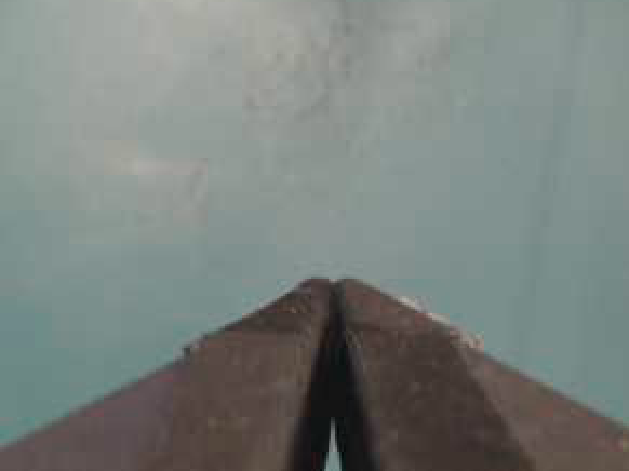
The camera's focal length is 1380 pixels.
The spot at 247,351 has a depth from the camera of 11.9 centimeters.
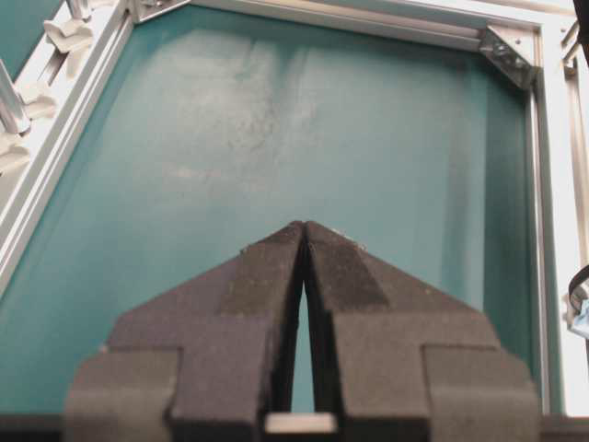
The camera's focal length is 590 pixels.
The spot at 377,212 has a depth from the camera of 29.6 centimeters.
